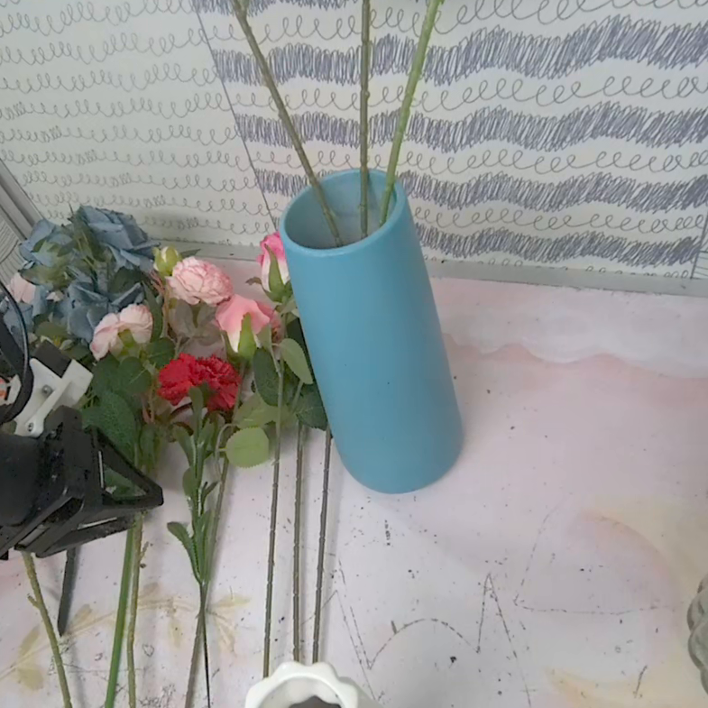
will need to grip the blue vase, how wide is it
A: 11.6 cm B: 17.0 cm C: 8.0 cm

C

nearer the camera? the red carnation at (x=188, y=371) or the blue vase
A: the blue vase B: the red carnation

A

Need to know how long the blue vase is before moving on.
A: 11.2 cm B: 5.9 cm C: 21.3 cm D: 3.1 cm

C

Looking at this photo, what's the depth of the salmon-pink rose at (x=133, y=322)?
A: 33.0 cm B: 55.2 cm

B

